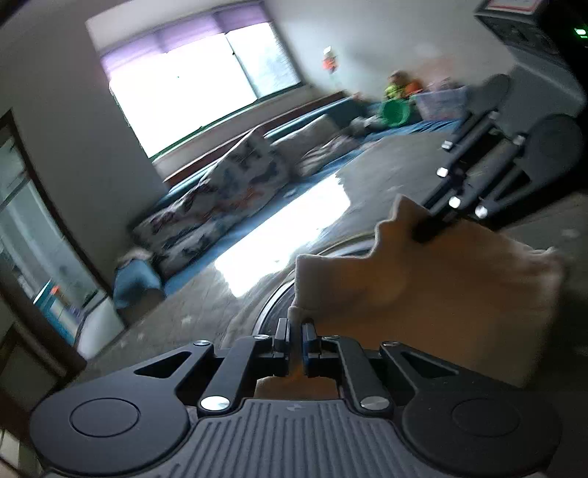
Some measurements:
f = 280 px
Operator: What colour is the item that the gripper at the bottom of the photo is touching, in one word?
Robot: Tan
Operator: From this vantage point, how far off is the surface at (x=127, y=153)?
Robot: The surface at (x=127, y=153) sits about 59.6 inches away.
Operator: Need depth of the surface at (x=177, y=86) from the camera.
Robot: Depth: 82.7 inches.
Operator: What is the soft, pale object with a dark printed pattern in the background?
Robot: It is a cushion.
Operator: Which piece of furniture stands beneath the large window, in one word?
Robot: Sofa
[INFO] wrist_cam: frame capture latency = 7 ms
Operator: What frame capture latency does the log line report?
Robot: 7 ms
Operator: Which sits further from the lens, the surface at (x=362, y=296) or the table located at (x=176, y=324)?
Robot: The table located at (x=176, y=324) is more distant.
